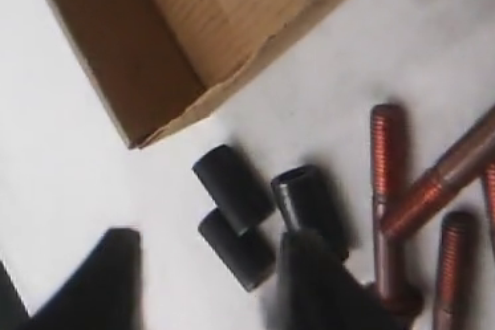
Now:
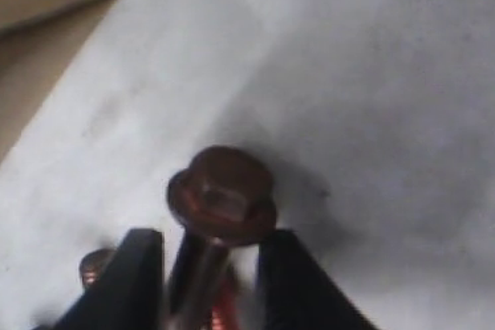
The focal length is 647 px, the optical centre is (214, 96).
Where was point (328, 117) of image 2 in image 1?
out of view
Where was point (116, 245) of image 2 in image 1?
[404, 101]
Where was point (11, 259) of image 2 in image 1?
[298, 106]
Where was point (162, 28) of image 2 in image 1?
out of view
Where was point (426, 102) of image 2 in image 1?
out of view
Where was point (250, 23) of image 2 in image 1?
out of view
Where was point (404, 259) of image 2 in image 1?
out of view
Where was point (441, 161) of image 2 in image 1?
out of view
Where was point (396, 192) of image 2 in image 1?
out of view
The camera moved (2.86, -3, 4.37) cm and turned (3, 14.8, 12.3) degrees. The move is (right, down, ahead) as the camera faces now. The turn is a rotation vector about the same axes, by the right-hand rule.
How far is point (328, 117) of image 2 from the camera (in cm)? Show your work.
In image 1: out of view, so can't triangulate
Estimated depth ≈ 10.8 cm
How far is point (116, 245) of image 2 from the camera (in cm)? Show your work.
In image 1: (404, 101)
Lens distortion: small
With the camera's turn undone = (404, 101) rotated by (-3, -14.8, -12.3) degrees = (233, 112)
Shift in y = 112 - 245 = -133 px
Pixels from centre = 112 - 96 = 16 px
Depth = (focal length × move down - pixels from centre × move ahead) / shift = (647 × (-3) - 16 × 4.37) / (-133) = (-1941 - 69.92) / (-133) = -2010.92 / (-133) = 15.1 cm
